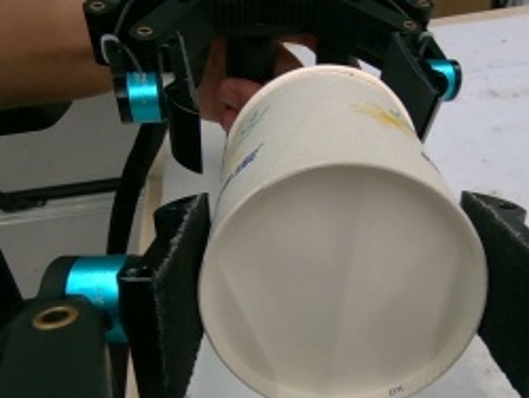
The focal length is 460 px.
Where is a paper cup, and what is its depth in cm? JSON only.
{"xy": [343, 280], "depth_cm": 8.1}
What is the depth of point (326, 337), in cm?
8.6
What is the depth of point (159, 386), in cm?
7.7
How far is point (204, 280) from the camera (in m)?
0.082
